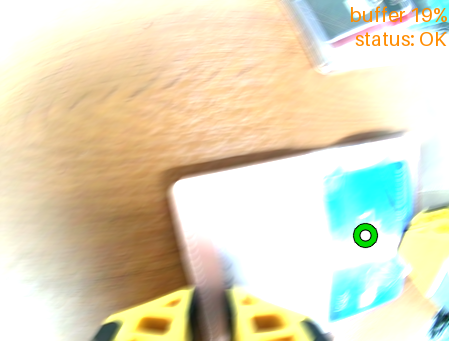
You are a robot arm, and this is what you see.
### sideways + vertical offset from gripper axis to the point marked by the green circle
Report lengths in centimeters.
right: 6.9 cm / up: 1.7 cm

